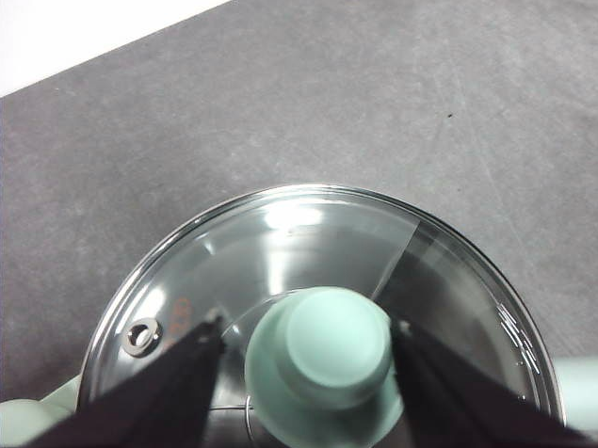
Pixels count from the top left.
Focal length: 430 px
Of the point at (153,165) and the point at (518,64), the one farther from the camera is the point at (518,64).
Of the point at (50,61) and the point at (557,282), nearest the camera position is the point at (557,282).
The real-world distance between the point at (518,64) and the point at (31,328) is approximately 19.9 inches.
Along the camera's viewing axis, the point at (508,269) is 12.8 inches out.
